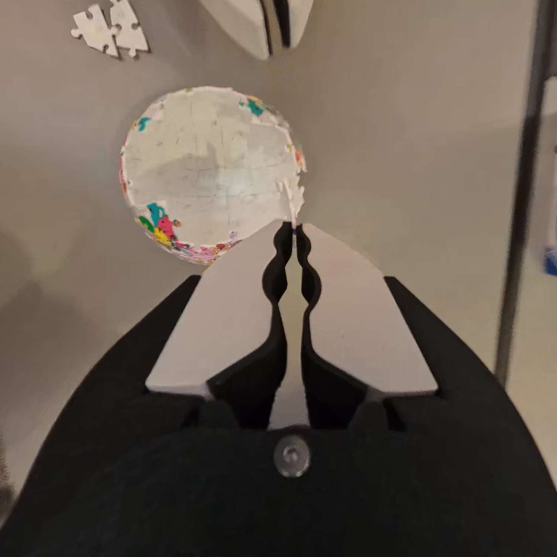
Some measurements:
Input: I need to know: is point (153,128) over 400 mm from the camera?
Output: No.
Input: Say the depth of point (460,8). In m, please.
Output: ~0.260 m.
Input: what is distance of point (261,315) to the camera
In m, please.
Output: ~0.082 m.
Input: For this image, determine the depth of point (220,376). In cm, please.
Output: ~6.8 cm.
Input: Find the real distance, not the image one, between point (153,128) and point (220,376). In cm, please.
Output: ~16.0 cm.
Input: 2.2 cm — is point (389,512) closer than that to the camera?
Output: No.
